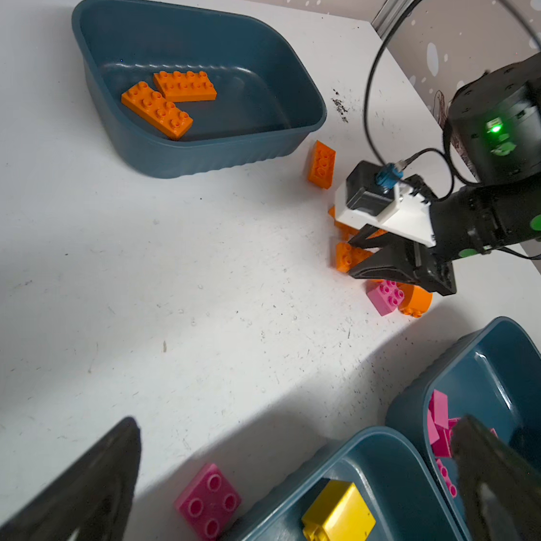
left or right: which way must the pink lego @ [207, 503] be moved to line up with the gripper?
Right
is the pink lego @ [207, 503] closer to the camera than the orange brick @ [145, 101] or farther? one word please
Closer
Can you tell me if the pink lego @ [207, 503] is right or left of the pink brick @ [440, 421] in this shot?
Left
Answer farther or closer: relative to the camera, which way must the pink lego @ [207, 503] move to reach the pink brick @ [440, 421]?
Farther
Imagine someone sliding the pink brick @ [440, 421] over to the orange brick @ [145, 101]. Right or left, in the image?
Left
To head to the orange brick @ [145, 101], should the pink brick @ [440, 421] move down or up in the image?
Up
in the photo, does the orange brick @ [145, 101] have to go down or up to get to the pink lego @ [207, 503]?
Down
